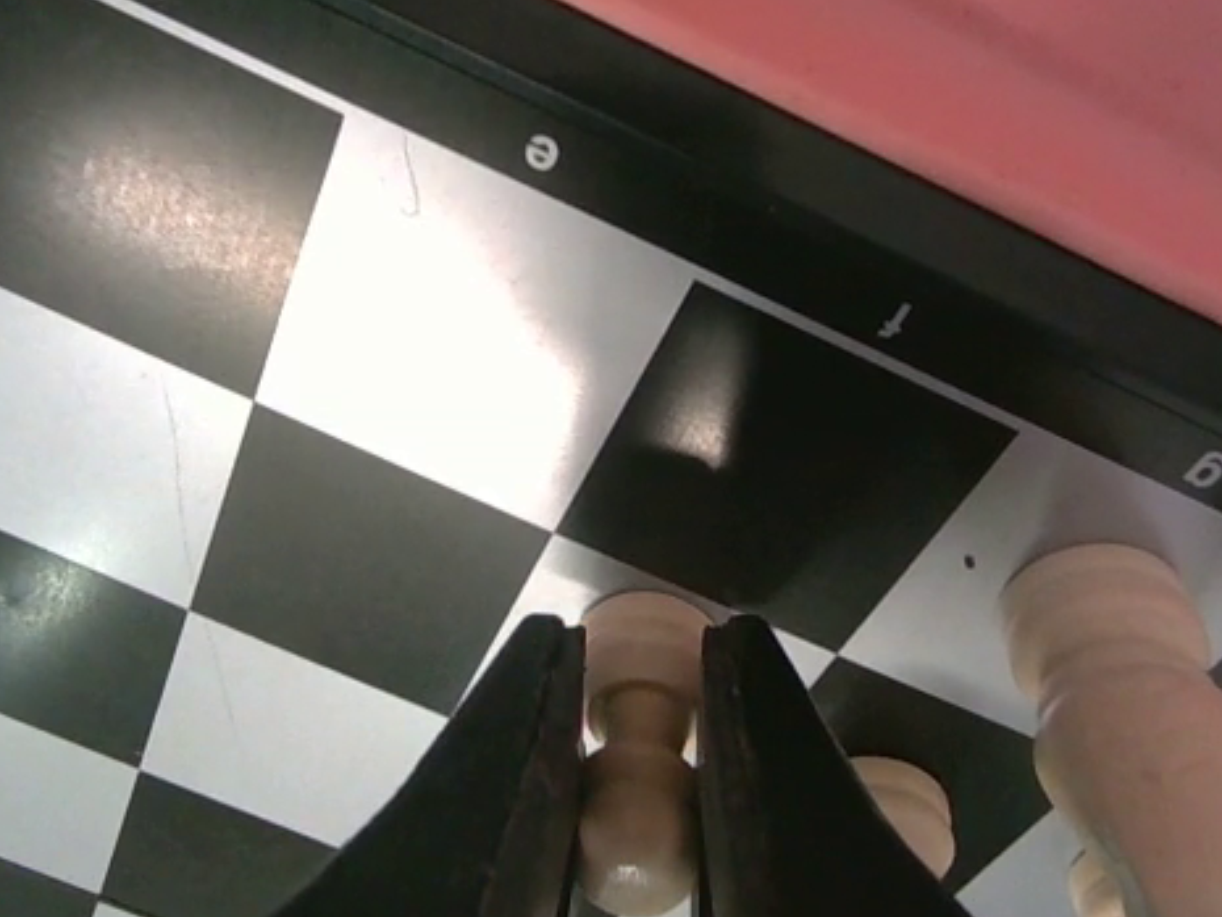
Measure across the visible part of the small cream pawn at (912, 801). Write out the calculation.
True size ≈ 1.2 cm
Opposite edges: (878, 757), (953, 854)
Size in pixels = √((953 - 878)² + (854 - 757)²) = 123 px
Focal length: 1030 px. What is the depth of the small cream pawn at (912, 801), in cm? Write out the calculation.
Depth = focal length × true size / size in pixels = 1030 × 1.2 / 123 = 10.0 cm
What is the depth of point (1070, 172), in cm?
8.3
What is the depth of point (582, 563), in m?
0.103
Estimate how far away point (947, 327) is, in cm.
8.6
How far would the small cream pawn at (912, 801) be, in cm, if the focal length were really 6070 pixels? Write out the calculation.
Depth = focal length × true size / size in pixels = 6070 × 1.2 / 123 = 59.2 cm
